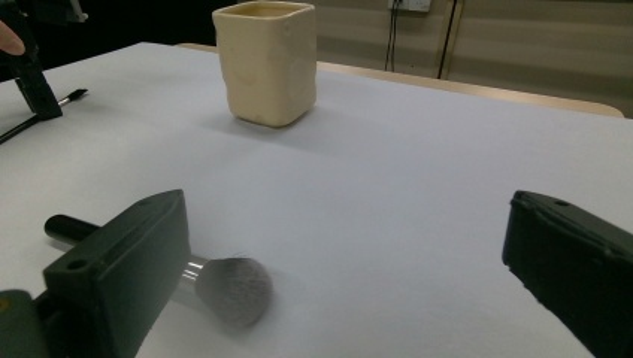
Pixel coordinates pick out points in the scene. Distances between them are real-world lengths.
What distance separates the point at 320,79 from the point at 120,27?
0.81 meters

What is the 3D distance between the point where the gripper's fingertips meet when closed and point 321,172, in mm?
169

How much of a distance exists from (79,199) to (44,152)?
10.4 cm

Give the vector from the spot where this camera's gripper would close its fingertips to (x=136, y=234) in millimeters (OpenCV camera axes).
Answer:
(-45, 5, -47)

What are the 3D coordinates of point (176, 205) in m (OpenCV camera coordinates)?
(-0.034, 0.007, 0.079)

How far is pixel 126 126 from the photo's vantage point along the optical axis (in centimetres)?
35.6

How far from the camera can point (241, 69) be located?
0.31 m

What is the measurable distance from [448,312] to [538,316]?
0.154 feet

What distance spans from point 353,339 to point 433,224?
0.10 meters

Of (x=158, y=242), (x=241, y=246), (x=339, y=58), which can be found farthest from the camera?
(x=339, y=58)

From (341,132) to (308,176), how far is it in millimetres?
83

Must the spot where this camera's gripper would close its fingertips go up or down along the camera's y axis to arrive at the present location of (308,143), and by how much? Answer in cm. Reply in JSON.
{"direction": "up", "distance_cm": 4.0}

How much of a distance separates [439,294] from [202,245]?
0.495 feet

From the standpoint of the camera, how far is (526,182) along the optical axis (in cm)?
26.5

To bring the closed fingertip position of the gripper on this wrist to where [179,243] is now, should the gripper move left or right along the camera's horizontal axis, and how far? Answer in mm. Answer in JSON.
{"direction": "left", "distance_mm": 43}

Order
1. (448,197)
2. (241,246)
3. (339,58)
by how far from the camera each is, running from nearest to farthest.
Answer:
1. (241,246)
2. (448,197)
3. (339,58)

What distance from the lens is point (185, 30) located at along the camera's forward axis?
3.724 ft

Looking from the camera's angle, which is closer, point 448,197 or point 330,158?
point 448,197

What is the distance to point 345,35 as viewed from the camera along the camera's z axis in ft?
5.00

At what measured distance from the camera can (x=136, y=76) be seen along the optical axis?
0.49 meters

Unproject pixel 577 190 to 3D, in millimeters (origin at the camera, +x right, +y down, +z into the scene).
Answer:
(208, 9, 256)

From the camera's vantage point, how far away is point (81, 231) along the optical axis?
206 millimetres

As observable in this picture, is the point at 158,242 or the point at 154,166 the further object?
the point at 154,166

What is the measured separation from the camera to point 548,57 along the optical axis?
4.132 ft

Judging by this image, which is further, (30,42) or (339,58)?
(339,58)

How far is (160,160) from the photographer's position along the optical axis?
0.979 ft

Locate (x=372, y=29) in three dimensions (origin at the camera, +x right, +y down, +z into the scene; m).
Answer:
(0.255, -0.674, 1.458)
